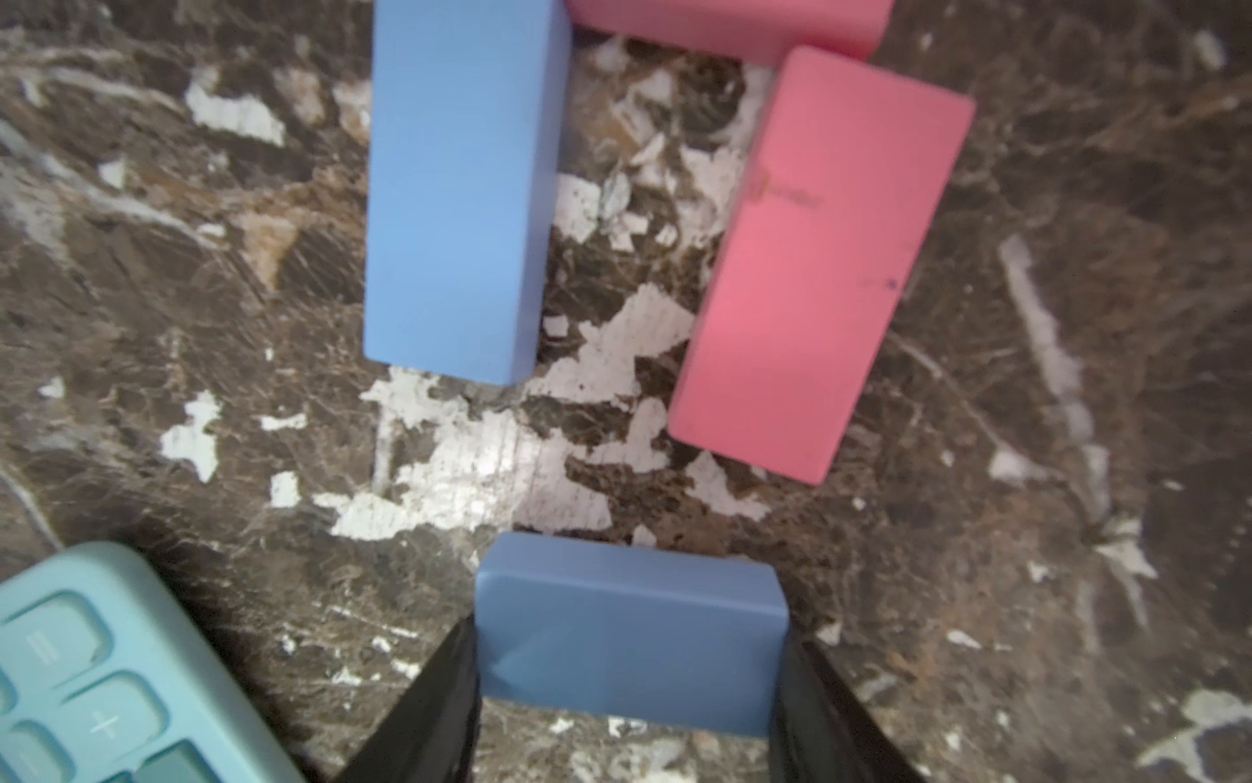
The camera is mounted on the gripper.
Starting above the pink block located at 863,134, does the gripper need to move left in the image to reach the calculator?
Yes

If you number the objects in this photo along a horizontal line so that the pink block located at 863,134 gets a smaller number than the light-blue block located at 628,631, do you start counting from the left or right?
Right

Nudge the light-blue block located at 628,631 a little rightward in the picture: are the calculator and the light-blue block located at 628,631 then closer together or further apart?
Further apart

If a banner gradually covered the image from the top down, which of the pink block located at 863,134 or the calculator would be hidden first?
The pink block

Suppose a cable pulls the pink block located at 863,134 and the calculator toward the lens at the same speed. Does the calculator arrive first?
No

If the pink block located at 863,134 and the calculator were towed in a line straight toward the camera, would the pink block located at 863,134 be in front?
Yes

